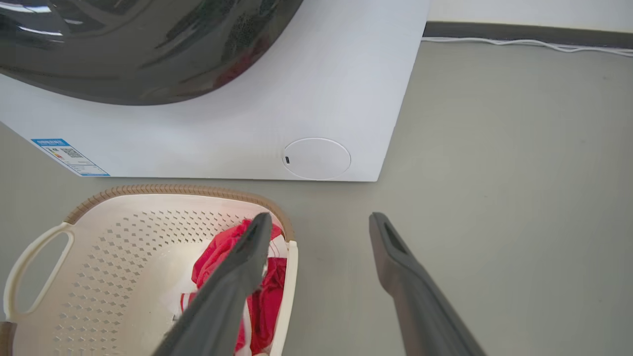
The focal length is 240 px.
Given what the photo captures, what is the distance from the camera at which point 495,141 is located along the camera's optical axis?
19.07 inches

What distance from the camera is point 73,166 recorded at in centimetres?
47.5

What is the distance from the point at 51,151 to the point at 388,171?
627mm

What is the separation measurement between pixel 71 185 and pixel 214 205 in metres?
0.446

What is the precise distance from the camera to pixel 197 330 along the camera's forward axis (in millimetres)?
57

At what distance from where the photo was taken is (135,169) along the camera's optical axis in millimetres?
467

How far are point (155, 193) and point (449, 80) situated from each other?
0.645m

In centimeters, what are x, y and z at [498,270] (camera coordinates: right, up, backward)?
(28.0, -14.0, -36.7)

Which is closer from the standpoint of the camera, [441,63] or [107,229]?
[107,229]

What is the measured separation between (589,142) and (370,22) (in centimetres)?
56.1

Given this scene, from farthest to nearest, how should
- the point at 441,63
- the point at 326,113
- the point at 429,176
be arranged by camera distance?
the point at 441,63 > the point at 429,176 > the point at 326,113

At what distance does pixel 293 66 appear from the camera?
10.12 inches

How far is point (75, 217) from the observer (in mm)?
301

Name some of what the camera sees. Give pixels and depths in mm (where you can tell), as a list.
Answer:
- basket (124,247): 363 mm
- white cable (504,43)

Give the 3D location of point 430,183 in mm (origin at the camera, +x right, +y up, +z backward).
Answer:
(212, -8, -451)

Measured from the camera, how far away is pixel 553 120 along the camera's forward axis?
1.629 feet

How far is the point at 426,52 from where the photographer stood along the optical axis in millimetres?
641

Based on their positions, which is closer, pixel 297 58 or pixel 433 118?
pixel 297 58
